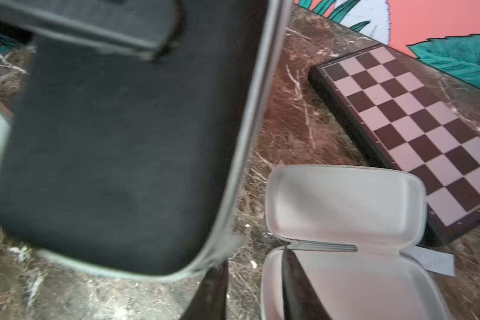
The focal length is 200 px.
Is it true that the black sleeve located at (119, 150) is anywhere but the right half of the image? Answer in JSON. -> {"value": "yes"}
If a caption for this image read 'the black sleeve located at (119, 150) is on the right, the open sleeve located at (344, 202) is on the left', would the caption contain an error? Answer in JSON. -> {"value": "yes"}
If a ripple spread out evenly in all directions from the camera, which object would it pass first, the black sleeve located at (119, 150) or the open sleeve located at (344, 202)? Answer in JSON. -> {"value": "the black sleeve"}
If depth is the z coordinate along the optical axis, pointing away from the lens, is the depth of the black sleeve located at (119, 150) lower than that of the open sleeve located at (344, 202)? Answer in JSON. -> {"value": "yes"}
If you convert top-origin pixel y to y-up coordinates using y' = height - y, which has the smaller y', the black sleeve located at (119, 150) or the open sleeve located at (344, 202)? Answer in JSON. -> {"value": "the open sleeve"}
